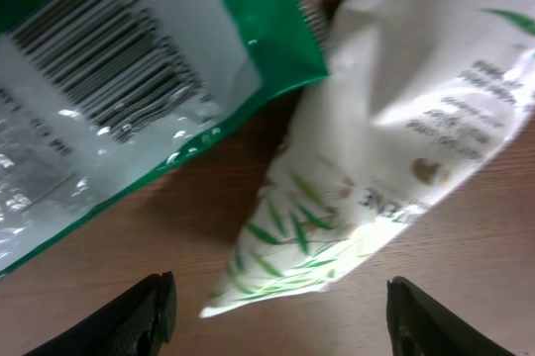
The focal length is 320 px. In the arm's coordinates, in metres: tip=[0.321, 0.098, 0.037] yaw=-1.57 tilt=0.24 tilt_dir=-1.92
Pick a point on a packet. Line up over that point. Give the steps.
Packet: pixel (449, 67)
Spot straight below the gripper: (258, 250)
Error right in the picture ~ 0.055 m
Error up in the picture ~ 0.059 m
Picture right, in the arm's axes = (cos(yaw), sin(yaw)) = (cos(-1.57), sin(-1.57)) = (0.001, -1.000)
Picture up, in the arm's axes = (-sin(yaw), cos(yaw)) = (1.000, 0.001)
Move = error right * picture right + error up * picture up = 0.055 * (0.001, -1.000) + 0.059 * (1.000, 0.001) = (0.059, -0.055) m
Goal = tip + move = (0.321, 0.098) + (0.059, -0.055) = (0.380, 0.043) m
Length of the move = sqrt(0.059**2 + (-0.055)**2) = 0.081 m
Already lined up (within 0.02 m)? 0.081 >= 0.02, so no
